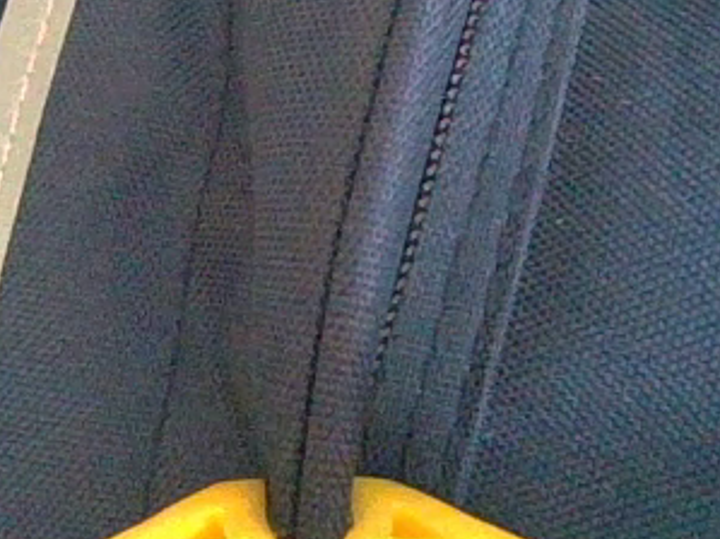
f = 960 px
[request] How far off is pixel (133,410) from whoever took this picture?
[reply] About 11.2 cm.
[request] Could you figure out which of pixel (636,140) and pixel (343,270) is farther away?
[reply] Pixel (636,140).
[request] For the log: distance between pixel (343,270) and pixel (133,410)?
[reply] About 4.0 cm.
